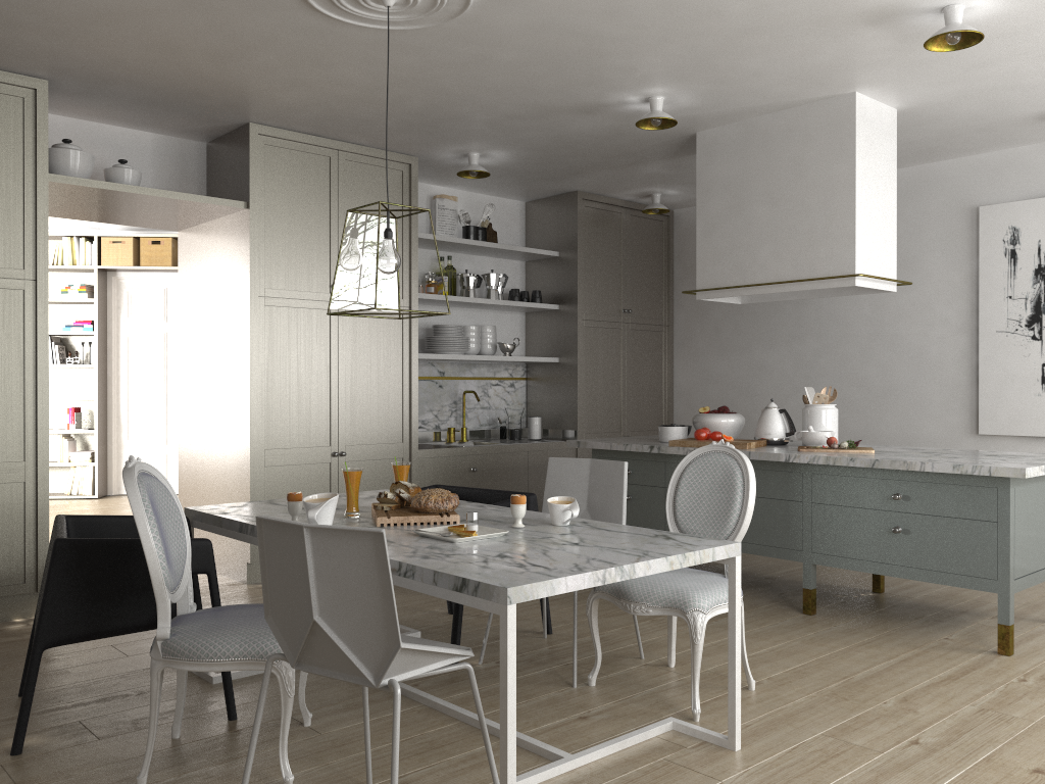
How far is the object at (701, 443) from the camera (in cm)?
450.3
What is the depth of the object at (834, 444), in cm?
416.6
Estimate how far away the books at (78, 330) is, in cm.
830.5
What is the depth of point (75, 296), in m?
8.29
